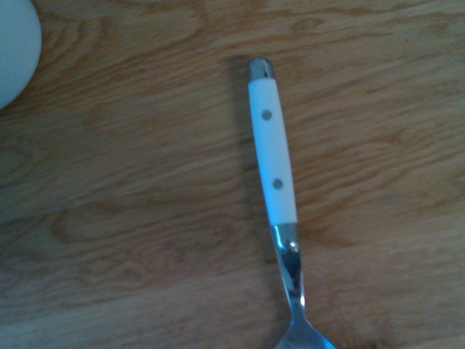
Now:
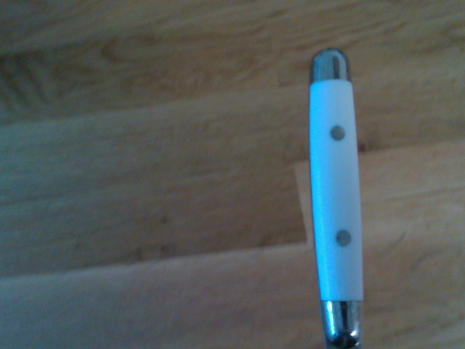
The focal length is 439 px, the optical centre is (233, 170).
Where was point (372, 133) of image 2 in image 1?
[368, 338]
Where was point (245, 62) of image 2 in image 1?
[208, 254]
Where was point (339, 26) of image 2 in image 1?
[316, 205]
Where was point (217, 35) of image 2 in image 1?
[173, 222]
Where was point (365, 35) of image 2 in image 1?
[347, 216]
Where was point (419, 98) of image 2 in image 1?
[419, 291]
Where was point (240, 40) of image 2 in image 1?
[200, 227]
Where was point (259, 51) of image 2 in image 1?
[225, 240]
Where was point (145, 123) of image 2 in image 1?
[94, 338]
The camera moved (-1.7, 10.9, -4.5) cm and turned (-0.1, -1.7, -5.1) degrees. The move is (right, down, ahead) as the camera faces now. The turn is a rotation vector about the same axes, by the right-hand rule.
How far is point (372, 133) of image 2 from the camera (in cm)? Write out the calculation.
Same point in image 1: (368, 338)
Lens distortion: small
With the camera's turn undone = (368, 338) rotated by (0.1, 1.7, 5.1) degrees = (367, 351)
Shift in y = 351 - 133 = 218 px
Pixels from centre = 351 - 170 = 181 px
Depth = (focal length * move down - pixels from centre * move ahead) / shift = (439 * 10.9 - 181 * (-4.5)) / 218 = (4785.1 - (-814.5)) / 218 = 5599.6 / 218 = 25.7 cm
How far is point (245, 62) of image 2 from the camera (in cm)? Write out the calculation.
Same point in image 1: (208, 254)
Lens distortion: small
With the camera's turn undone = (208, 254) rotated by (0.1, 1.7, 5.1) degrees = (214, 251)
Shift in y = 251 - 62 = 189 px
Pixels from centre = 251 - 170 = 81 px
Depth = (focal length * move down - pixels from centre * move ahead) / shift = (439 * 10.9 - 81 * (-4.5)) / 189 = (4785.1 - (-364.5)) / 189 = 5149.6 / 189 = 27.2 cm
